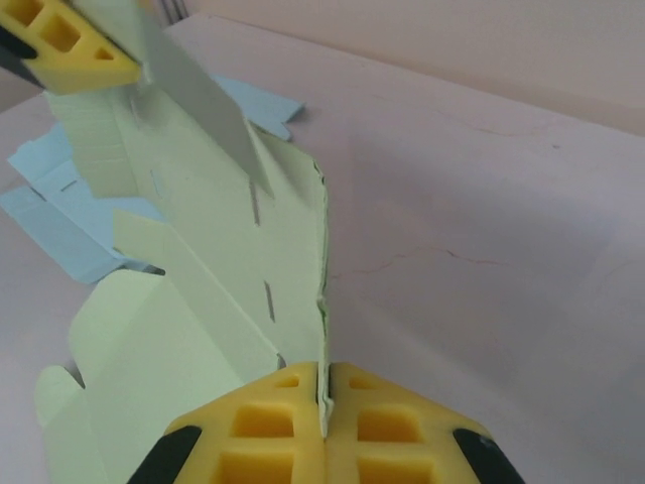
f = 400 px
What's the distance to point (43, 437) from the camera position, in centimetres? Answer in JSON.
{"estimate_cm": 27.5}
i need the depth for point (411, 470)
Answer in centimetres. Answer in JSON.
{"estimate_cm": 5.9}
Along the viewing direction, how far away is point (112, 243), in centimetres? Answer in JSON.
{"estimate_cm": 38.3}
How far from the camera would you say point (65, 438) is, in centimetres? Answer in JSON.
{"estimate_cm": 26.9}
